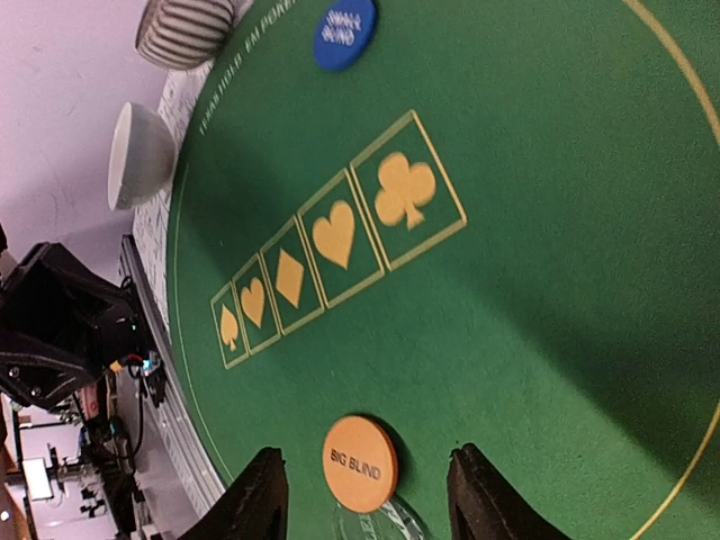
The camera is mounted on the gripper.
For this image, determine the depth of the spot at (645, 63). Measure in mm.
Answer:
87 mm
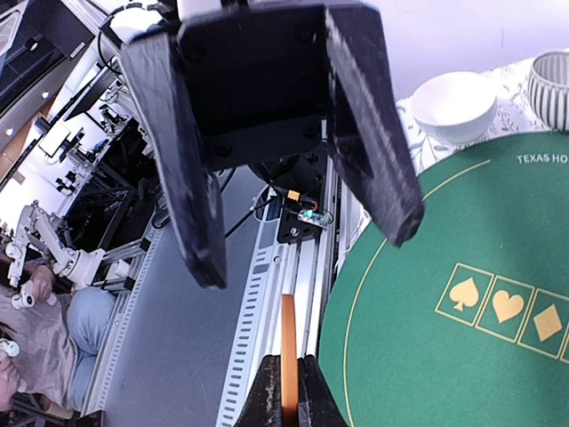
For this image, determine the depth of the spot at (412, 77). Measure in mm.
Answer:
506 mm
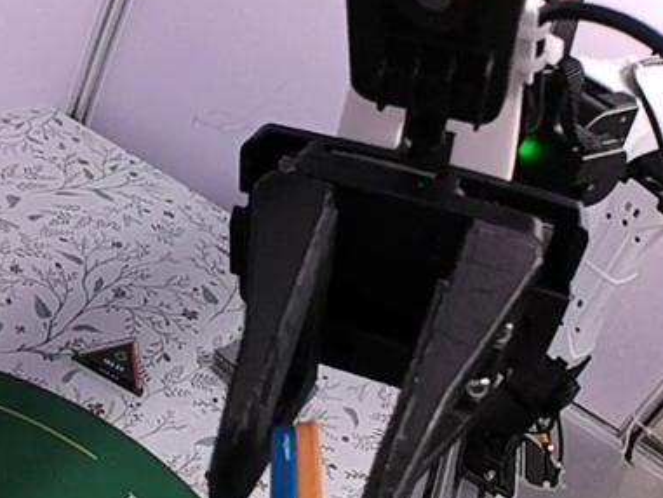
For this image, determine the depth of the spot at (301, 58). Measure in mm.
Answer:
811 mm
